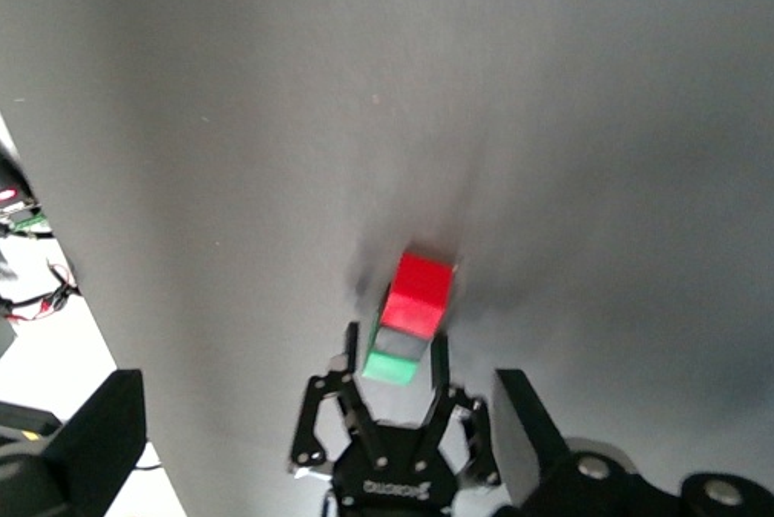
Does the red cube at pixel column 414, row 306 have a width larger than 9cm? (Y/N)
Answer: N
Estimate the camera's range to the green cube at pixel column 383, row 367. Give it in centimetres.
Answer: 41cm
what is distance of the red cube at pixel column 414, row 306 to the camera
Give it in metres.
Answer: 0.37m
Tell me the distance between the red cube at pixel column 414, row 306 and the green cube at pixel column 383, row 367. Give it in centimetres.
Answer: 7cm
